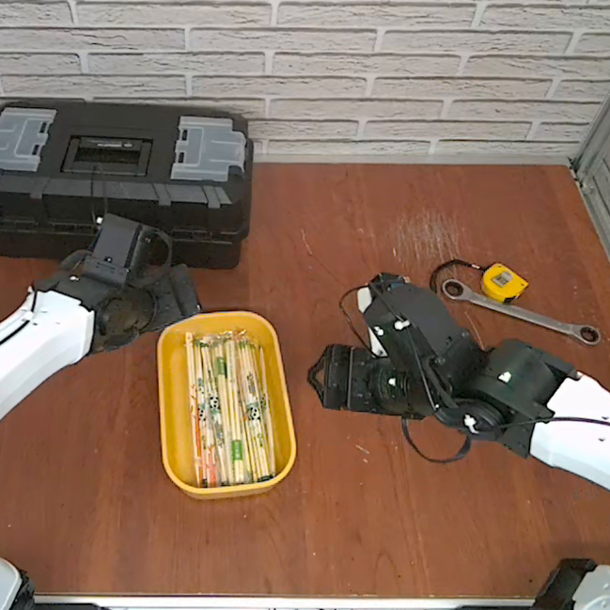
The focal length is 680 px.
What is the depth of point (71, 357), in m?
0.623
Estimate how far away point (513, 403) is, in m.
0.530
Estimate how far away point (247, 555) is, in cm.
82.2
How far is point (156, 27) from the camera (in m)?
1.071
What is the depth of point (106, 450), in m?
0.898
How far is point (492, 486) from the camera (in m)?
0.874
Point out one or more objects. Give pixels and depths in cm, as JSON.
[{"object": "silver metal wrench", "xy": [455, 289], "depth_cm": 105.3}]
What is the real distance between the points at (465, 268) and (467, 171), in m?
0.218
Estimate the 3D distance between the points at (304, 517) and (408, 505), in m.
0.134
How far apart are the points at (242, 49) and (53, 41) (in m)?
0.303
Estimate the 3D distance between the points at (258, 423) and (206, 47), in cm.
58.8
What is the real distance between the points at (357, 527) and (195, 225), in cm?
45.0
